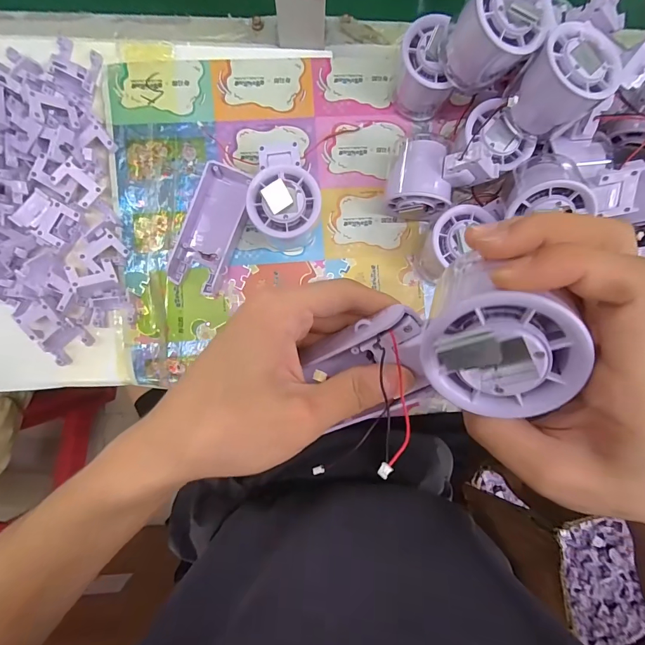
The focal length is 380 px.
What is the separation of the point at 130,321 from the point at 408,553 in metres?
0.32

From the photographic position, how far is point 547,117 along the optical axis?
29.2 cm

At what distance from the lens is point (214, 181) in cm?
34.2

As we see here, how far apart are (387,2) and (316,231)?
0.949 feet

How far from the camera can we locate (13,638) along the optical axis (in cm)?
19.2

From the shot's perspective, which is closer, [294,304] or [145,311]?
[294,304]

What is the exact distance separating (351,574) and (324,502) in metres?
0.09

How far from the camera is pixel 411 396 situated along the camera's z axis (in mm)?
190

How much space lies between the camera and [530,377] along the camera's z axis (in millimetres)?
145

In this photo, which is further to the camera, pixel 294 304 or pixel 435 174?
pixel 435 174

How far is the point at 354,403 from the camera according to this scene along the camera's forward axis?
6.81 inches

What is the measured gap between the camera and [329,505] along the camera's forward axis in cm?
38.9

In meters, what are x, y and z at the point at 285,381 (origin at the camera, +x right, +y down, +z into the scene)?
(-0.017, 0.026, 0.167)

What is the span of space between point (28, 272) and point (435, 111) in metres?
0.39

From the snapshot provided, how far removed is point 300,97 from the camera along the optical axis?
35.3 cm

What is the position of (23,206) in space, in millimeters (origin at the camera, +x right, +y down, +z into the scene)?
(-251, -97, 319)

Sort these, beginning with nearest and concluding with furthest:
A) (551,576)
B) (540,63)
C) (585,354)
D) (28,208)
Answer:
(585,354), (540,63), (28,208), (551,576)

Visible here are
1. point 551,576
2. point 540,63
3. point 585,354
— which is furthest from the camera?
point 551,576

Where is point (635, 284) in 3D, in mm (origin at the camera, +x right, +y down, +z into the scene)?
(98, -12, 118)

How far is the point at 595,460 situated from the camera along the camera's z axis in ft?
0.49

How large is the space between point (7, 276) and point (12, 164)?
92 mm

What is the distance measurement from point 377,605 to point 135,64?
0.49 m
